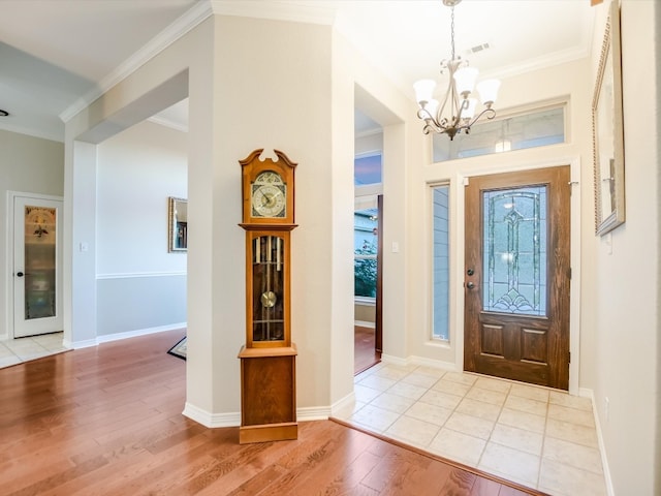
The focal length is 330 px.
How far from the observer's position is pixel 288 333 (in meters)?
2.23

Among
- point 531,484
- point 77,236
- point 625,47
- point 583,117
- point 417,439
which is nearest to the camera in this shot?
point 625,47

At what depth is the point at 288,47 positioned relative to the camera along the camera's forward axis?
2.41 metres

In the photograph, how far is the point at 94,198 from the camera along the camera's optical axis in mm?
4297

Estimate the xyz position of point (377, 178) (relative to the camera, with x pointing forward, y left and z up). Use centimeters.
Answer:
(514, -73, 109)

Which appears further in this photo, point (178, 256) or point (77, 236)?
point (178, 256)

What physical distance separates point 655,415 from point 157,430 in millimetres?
2607

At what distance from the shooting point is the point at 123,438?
84.7 inches

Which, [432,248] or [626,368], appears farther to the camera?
[432,248]

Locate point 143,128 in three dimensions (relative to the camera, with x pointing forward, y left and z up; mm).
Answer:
(4730, 2697, 1716)

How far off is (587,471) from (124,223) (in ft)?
17.6

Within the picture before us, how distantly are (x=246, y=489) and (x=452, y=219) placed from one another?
287 centimetres

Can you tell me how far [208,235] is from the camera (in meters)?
2.31

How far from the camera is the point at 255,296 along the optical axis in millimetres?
2236

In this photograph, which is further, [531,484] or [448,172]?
[448,172]

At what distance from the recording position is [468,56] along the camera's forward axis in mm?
3021

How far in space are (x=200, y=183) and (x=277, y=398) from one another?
1.58 meters

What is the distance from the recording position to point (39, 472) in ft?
5.98

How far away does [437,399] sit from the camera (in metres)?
2.75

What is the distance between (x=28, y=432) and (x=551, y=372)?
4.08 metres

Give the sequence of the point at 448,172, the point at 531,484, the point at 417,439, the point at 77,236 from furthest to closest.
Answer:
the point at 77,236
the point at 448,172
the point at 417,439
the point at 531,484

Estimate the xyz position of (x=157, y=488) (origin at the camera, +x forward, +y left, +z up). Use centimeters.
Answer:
(170, 89, -124)

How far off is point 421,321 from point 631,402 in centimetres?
240
